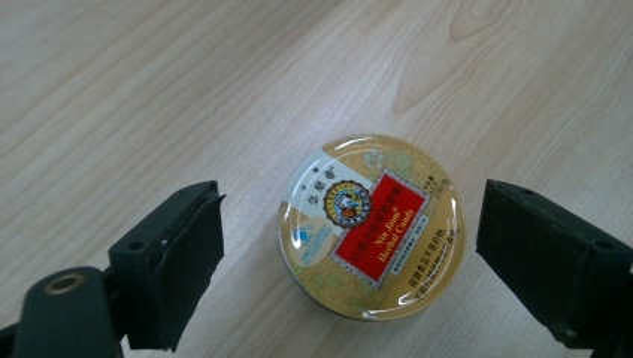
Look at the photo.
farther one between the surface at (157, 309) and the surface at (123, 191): surface at (123, 191)
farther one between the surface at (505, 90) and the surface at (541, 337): surface at (505, 90)
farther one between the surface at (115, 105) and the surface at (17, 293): surface at (115, 105)
